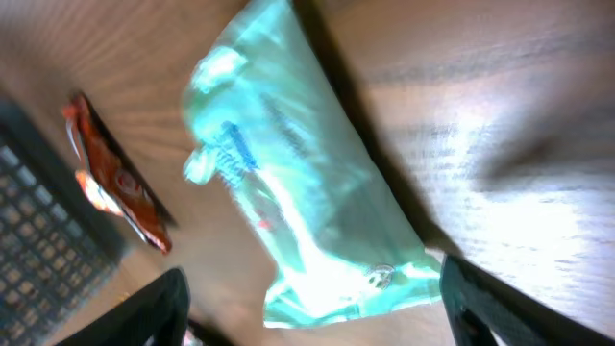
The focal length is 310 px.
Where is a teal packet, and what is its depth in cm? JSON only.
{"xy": [281, 144], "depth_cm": 10.5}
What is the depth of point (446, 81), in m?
0.09
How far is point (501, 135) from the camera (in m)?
0.09
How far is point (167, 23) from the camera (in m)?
0.15
